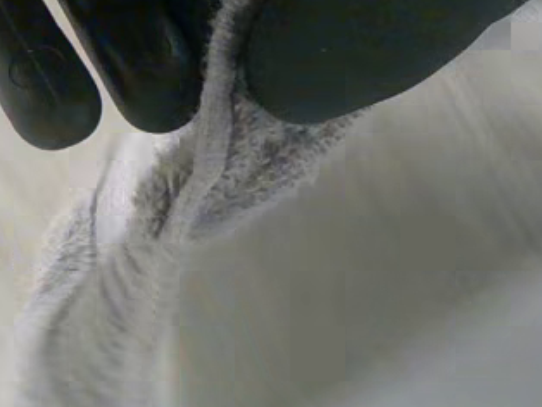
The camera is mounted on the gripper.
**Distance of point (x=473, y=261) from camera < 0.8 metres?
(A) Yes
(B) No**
(A)

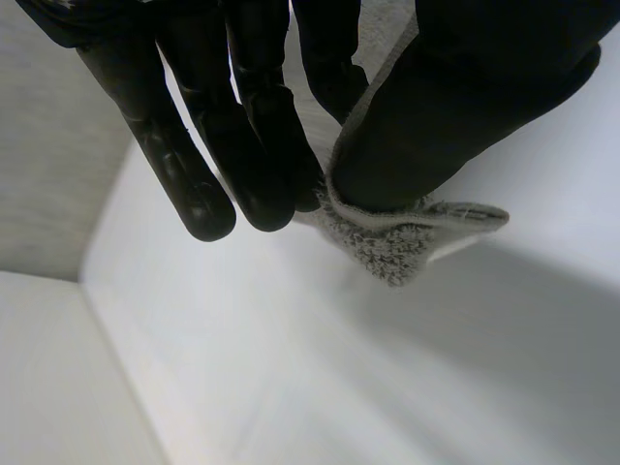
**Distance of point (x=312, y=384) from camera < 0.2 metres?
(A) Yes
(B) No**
(B)

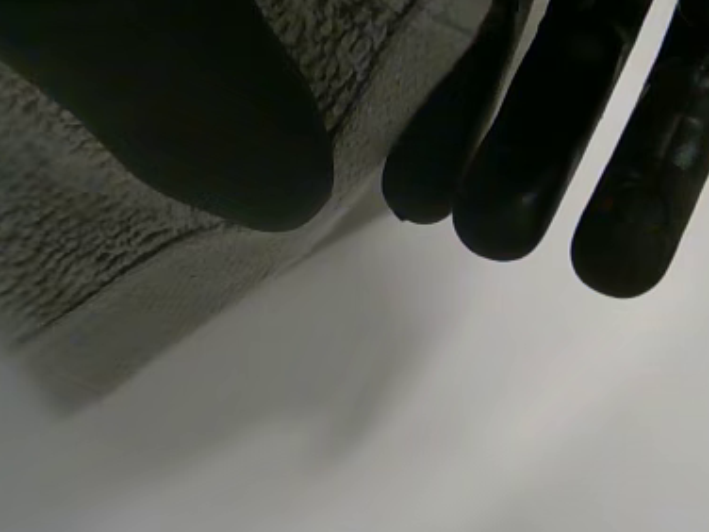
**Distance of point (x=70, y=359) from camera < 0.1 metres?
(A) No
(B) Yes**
(A)

